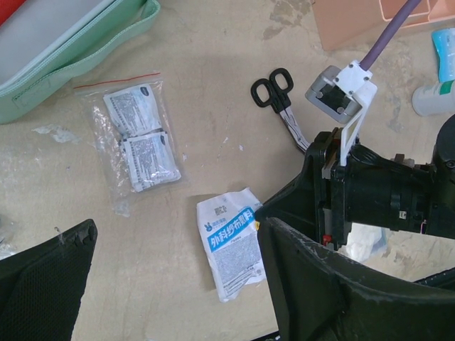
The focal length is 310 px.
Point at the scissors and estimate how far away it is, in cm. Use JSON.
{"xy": [277, 101], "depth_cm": 37.7}
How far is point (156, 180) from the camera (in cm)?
30.9
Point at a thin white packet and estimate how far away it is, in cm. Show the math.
Pixel: (225, 212)
Edges: (223, 195), (250, 283)
Apparent size = √((250 - 223)² + (283 - 195)²) = 92 px
Physical size ≈ 10.5 cm
Depth = focal length · physical size / apparent size = 310 · 10.5 / 92 = 35.4 cm
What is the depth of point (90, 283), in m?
0.30
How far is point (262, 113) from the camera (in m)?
0.37
